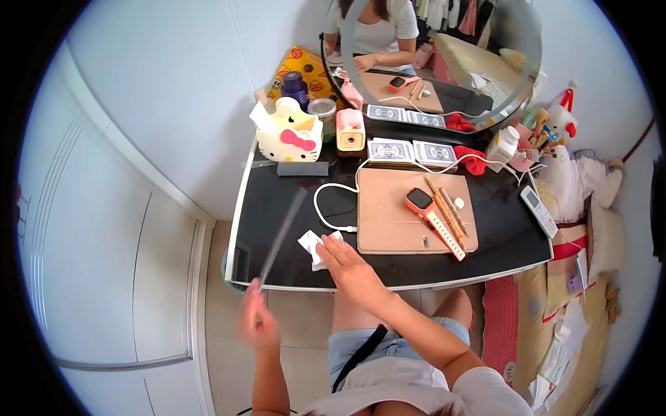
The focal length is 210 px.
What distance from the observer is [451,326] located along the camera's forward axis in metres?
0.48

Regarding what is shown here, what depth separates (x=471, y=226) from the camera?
1.229 feet

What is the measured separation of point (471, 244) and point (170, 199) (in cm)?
126.6

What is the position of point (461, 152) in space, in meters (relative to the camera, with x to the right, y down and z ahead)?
(0.288, -0.134, 0.444)

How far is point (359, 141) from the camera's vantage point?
394 millimetres

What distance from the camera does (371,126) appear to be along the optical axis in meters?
0.47

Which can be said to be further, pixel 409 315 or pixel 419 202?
pixel 419 202

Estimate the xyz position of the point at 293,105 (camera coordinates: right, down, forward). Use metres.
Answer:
(-0.090, -0.188, 0.352)

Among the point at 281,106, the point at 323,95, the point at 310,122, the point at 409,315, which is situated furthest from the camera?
the point at 323,95

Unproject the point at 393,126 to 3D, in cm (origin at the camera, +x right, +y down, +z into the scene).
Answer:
(12.1, -19.3, 46.9)

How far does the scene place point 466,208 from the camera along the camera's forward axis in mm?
389

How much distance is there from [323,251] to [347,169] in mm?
205

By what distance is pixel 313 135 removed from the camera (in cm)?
37.0

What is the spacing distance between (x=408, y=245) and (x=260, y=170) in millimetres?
352

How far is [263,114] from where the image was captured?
36.7 centimetres

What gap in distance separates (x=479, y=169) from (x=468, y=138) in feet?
0.31

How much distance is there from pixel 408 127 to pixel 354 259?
33.7 centimetres

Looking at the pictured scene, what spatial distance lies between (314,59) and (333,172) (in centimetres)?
29.4

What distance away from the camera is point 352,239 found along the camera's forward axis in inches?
14.88

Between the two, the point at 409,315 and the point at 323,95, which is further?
the point at 323,95

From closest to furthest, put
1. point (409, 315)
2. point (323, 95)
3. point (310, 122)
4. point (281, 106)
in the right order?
1. point (409, 315)
2. point (281, 106)
3. point (310, 122)
4. point (323, 95)

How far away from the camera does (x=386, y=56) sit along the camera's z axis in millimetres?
600
